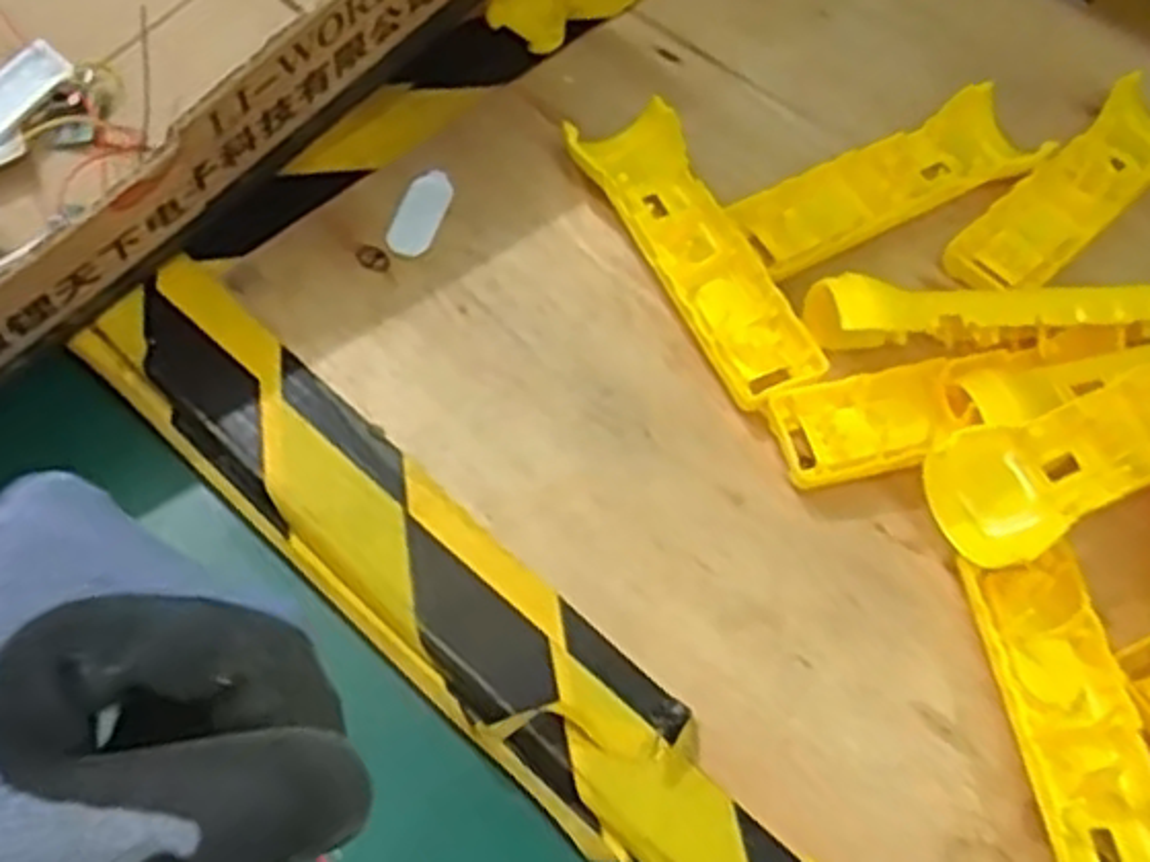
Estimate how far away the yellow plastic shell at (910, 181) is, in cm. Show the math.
Opposite edges: (779, 280), (1054, 143)
Real size ≈ 14.3 cm
Size in pixels = √((1054 − 779)² + (280 − 143)²) = 307 px
Focal length ≈ 1160 px
Depth = focal length × real size / size in pixels = 1160 × 14.3 / 307 = 54.0 cm
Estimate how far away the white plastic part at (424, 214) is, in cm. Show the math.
Opposite edges: (440, 170), (399, 256)
Real size ≈ 4.4 cm
Size in pixels = √((440 − 399)² + (256 − 170)²) = 95 px
Depth = focal length × real size / size in pixels = 1160 × 4.4 / 95 = 53.7 cm
